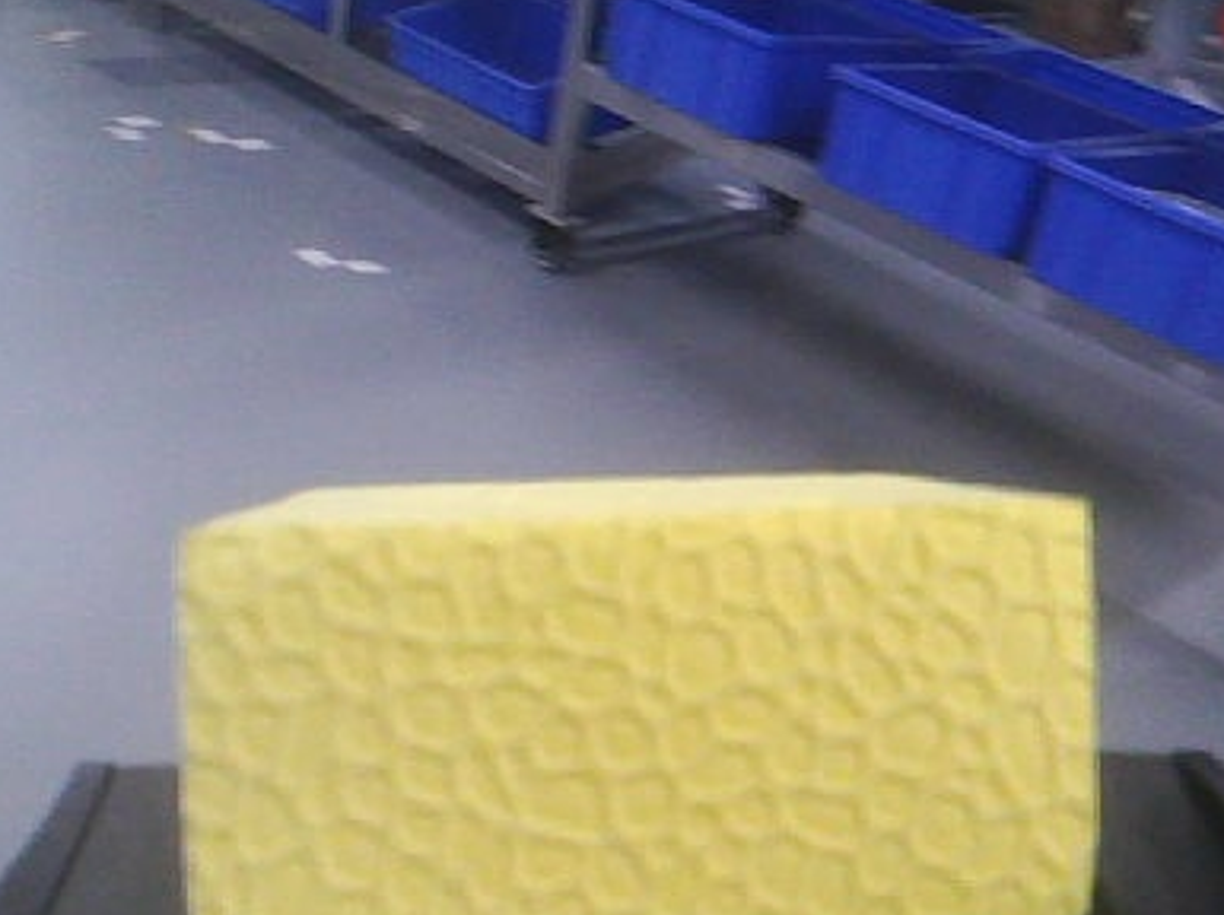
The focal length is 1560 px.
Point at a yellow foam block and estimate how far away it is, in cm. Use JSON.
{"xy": [631, 684], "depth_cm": 8.9}
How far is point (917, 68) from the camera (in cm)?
242.6
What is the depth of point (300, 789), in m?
0.087
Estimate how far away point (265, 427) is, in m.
2.177
